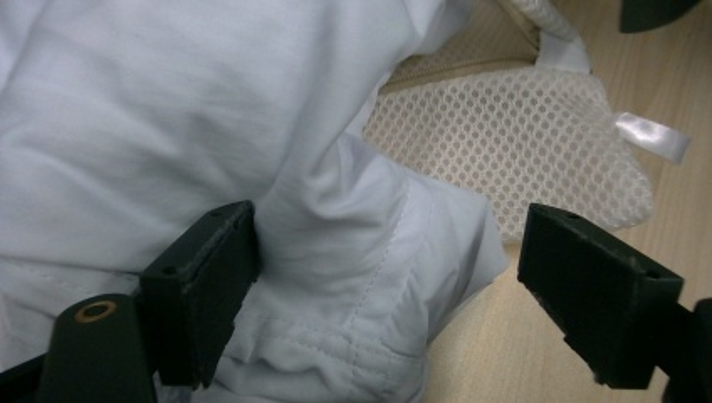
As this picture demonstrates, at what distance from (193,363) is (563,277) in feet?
0.24

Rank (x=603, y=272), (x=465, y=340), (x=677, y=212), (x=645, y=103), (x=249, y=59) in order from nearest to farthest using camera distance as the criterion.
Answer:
(x=603, y=272) → (x=249, y=59) → (x=465, y=340) → (x=677, y=212) → (x=645, y=103)

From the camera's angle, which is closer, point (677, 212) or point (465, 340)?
point (465, 340)

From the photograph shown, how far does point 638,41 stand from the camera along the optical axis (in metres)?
0.19

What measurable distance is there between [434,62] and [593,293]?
0.362 ft

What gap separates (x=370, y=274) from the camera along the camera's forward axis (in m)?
0.08

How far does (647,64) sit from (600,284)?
18.2 centimetres

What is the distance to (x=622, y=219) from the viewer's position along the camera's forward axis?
12.9 cm

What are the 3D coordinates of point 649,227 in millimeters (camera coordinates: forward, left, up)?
(152, -123, -11)

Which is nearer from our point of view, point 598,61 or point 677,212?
point 677,212

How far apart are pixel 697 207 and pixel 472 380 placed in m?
0.13

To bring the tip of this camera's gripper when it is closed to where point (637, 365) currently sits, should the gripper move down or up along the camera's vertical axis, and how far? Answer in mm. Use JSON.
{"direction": "down", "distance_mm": 19}

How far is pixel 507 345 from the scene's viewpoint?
5.06 inches

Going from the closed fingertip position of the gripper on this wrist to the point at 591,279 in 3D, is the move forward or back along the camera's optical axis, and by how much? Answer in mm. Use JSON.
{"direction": "back", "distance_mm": 45}

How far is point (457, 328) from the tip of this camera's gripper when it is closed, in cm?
4.8

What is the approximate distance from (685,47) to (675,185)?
0.293 ft

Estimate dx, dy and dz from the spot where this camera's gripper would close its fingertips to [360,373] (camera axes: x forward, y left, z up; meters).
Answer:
(-0.034, 0.009, -0.030)

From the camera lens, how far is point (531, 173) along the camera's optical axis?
0.14 m

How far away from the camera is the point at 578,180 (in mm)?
132

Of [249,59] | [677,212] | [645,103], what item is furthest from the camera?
[645,103]

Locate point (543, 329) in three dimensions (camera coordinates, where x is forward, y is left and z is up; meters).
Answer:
(0.132, -0.068, -0.047)

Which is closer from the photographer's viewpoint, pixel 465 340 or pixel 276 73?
pixel 276 73

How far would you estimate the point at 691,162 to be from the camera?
167mm

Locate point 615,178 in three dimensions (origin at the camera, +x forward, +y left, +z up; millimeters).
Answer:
(132, -94, 8)

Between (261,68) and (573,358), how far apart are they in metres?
0.14

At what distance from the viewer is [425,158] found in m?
0.14

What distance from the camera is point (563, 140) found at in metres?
0.14
